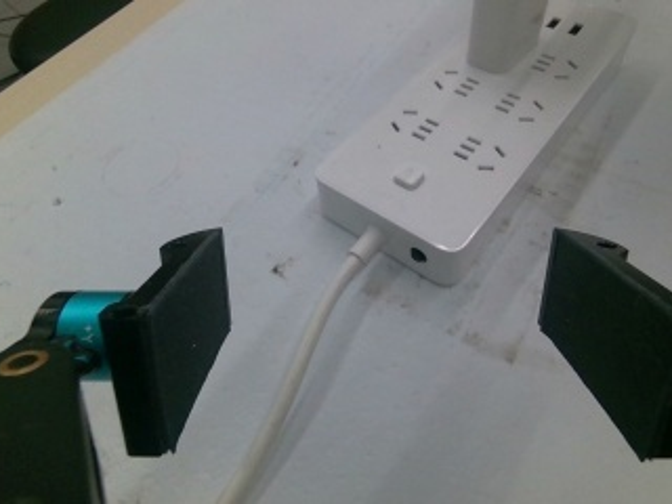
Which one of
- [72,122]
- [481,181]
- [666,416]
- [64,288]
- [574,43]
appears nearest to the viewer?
[666,416]

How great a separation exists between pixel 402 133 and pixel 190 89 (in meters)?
0.179

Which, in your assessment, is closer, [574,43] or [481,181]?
[481,181]

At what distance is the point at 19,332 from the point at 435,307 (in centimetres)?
20.9

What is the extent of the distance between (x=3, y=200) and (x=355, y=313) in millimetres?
241

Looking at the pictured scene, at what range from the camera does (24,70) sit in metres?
0.866

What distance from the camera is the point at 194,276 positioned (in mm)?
89

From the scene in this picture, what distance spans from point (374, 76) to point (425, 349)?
0.669 feet

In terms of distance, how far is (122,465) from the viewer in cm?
19.0

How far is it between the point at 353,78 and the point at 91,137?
187 millimetres

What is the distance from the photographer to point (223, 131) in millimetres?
303

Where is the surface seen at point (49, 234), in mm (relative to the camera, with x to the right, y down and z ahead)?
(-169, -11, 270)

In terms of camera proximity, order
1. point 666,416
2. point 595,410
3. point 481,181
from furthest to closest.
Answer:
point 481,181 > point 595,410 > point 666,416

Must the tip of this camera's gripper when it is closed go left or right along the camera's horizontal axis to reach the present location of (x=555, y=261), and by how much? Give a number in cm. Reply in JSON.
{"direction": "right", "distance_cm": 4.1}

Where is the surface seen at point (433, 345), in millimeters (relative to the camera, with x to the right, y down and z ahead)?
(44, 42, 204)

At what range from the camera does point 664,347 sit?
2.82 inches

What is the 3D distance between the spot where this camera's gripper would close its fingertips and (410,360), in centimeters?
9.9

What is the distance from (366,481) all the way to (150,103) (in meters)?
0.289

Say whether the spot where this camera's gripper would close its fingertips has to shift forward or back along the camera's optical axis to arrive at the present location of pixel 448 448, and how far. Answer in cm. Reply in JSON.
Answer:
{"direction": "forward", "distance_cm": 6.6}

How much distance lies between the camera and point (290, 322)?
21.9 centimetres

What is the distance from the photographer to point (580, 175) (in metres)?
0.249

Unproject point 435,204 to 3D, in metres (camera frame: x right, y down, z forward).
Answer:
(0.047, -0.022, 0.212)

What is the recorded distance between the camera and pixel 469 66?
26.7 cm

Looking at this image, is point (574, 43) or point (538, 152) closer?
point (538, 152)

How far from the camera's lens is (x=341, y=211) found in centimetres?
23.4

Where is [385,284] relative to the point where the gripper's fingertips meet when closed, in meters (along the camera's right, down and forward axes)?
(0.013, 0.009, 0.111)

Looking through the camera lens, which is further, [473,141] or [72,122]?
[72,122]
